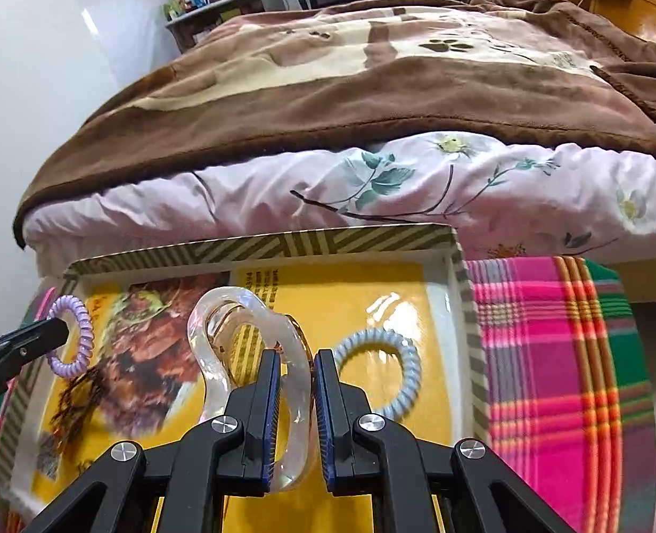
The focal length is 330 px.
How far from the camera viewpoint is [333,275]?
21.4cm

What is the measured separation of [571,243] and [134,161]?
26.53 inches

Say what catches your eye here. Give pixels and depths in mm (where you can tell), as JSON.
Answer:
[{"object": "bright plaid cloth", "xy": [563, 374], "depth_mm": 146}, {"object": "bed", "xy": [403, 177], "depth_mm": 358}, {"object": "pale blue spiral hair tie", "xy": [409, 374]}]

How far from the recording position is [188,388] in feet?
0.590

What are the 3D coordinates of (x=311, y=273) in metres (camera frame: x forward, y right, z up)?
(0.217, -0.011, -0.005)

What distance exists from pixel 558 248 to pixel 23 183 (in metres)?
1.672

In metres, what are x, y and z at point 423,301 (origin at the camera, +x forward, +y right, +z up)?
(0.192, 0.058, -0.021)

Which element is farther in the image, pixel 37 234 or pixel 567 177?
pixel 37 234

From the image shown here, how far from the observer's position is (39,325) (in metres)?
0.139

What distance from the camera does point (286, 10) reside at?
1.764 metres

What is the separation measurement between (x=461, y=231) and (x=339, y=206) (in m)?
0.143

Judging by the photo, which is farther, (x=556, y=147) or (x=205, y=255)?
(x=556, y=147)

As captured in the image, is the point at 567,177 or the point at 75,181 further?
the point at 75,181

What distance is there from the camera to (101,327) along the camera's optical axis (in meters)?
0.227

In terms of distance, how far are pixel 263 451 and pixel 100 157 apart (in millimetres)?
674

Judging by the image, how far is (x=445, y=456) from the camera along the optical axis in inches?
2.70

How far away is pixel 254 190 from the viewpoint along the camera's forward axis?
39.3 cm

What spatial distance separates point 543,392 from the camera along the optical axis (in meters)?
0.144
